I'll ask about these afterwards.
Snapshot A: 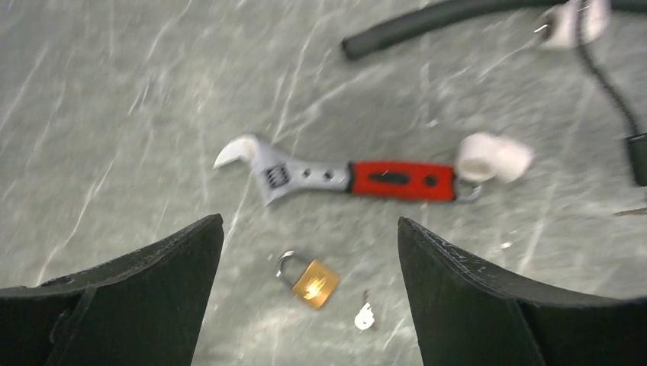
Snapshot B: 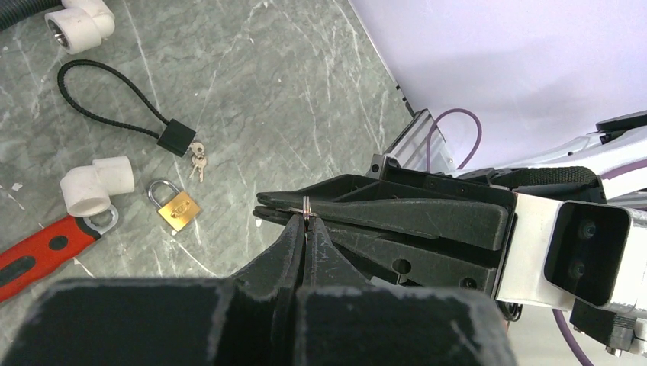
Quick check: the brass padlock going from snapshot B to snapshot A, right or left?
right

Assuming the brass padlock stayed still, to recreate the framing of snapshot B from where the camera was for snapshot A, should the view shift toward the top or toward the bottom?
toward the bottom

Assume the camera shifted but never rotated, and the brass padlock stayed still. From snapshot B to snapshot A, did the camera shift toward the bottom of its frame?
no

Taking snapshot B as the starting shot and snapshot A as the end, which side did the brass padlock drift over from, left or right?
left

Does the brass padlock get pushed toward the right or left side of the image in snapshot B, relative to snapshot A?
left

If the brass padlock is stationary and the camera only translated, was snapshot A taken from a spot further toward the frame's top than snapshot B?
yes

